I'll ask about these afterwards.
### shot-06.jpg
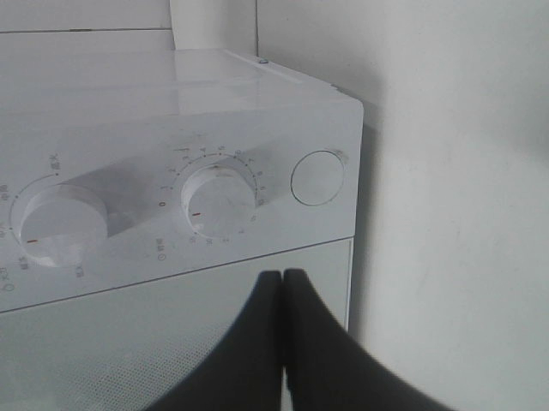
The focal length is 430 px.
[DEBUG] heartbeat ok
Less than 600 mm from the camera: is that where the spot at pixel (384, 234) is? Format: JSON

{"answer": true}

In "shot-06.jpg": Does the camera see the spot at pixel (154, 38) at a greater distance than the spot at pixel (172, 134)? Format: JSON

{"answer": true}

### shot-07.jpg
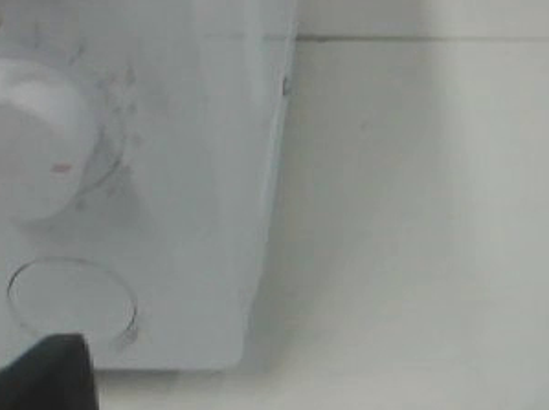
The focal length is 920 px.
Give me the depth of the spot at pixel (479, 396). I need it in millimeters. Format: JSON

{"answer_mm": 292}

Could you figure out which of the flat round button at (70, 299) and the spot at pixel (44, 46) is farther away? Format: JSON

{"answer": "flat round button at (70, 299)"}

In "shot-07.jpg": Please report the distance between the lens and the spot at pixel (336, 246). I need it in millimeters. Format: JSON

{"answer_mm": 349}

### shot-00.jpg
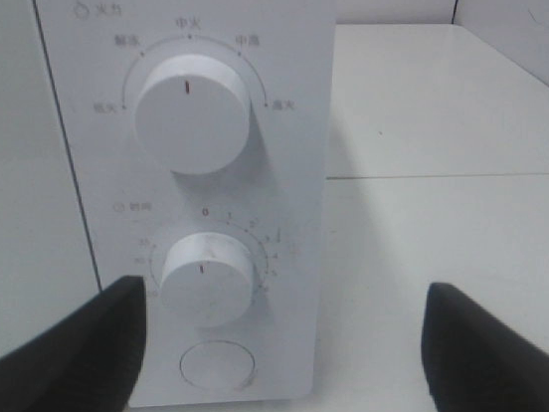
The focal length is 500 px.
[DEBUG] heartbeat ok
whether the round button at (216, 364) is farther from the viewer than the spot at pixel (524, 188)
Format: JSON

{"answer": false}

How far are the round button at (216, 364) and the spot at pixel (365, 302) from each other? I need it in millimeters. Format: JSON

{"answer_mm": 135}

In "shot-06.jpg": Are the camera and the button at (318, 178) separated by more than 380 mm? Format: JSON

{"answer": false}

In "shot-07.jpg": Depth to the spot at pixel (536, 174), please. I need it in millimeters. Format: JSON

{"answer_mm": 390}

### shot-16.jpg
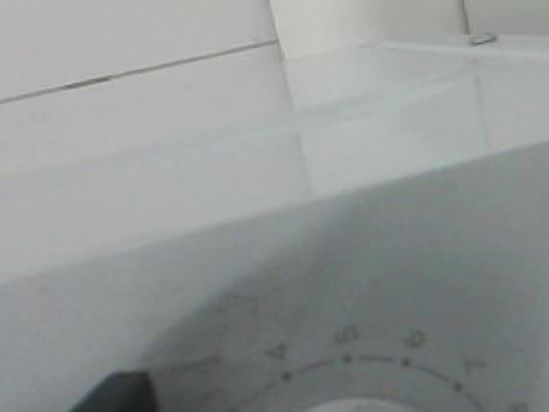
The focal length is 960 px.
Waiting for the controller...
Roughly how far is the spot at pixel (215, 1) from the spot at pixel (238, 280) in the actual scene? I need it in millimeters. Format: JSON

{"answer_mm": 766}

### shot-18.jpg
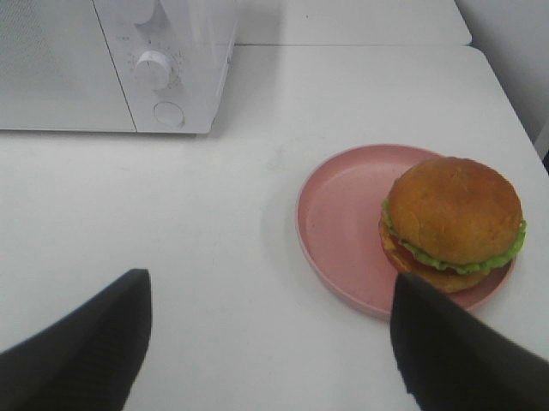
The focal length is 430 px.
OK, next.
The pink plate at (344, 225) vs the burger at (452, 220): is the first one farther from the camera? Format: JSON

{"answer": true}

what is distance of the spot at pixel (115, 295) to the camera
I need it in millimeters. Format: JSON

{"answer_mm": 96}

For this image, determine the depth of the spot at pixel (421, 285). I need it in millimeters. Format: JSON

{"answer_mm": 111}

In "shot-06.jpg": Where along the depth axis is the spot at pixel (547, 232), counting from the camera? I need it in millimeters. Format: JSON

{"answer_mm": 163}

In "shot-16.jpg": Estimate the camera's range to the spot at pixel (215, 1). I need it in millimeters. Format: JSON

{"answer_mm": 866}

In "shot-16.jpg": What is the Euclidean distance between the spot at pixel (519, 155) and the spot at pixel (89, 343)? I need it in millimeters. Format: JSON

{"answer_mm": 62}

